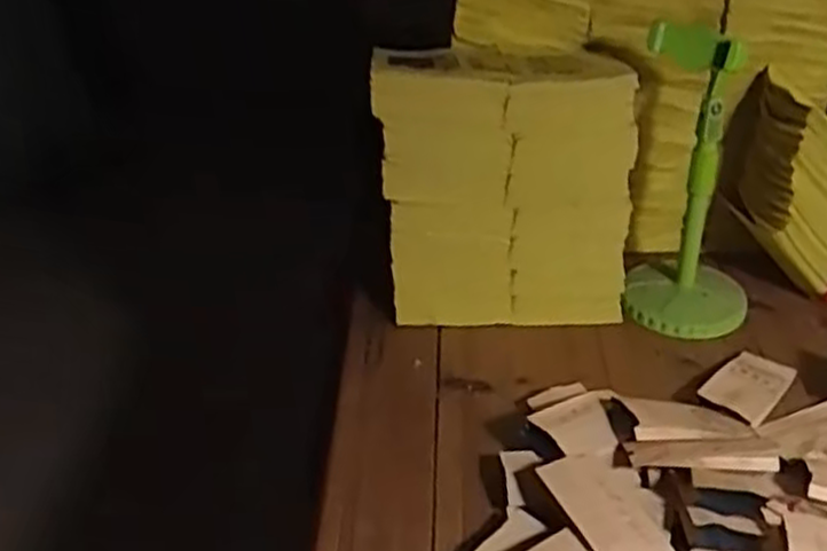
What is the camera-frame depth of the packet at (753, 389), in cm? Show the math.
Edge pixels: (715, 371), (775, 407)
Physical size across the view: about 6.1 cm
Apparent size = sqrt((775 - 715)^2 + (407 - 371)^2) = 70 px
Focal length: about 900 px
Depth = focal length * physical size / apparent size = 900 * 6.1 / 70 = 78.4 cm
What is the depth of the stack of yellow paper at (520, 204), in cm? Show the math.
Edge pixels: (496, 53), (496, 325)
Physical size across the view: about 25.7 cm
Apparent size = 325 - 53 = 272 px
Depth = focal length * physical size / apparent size = 900 * 25.7 / 272 = 85.0 cm
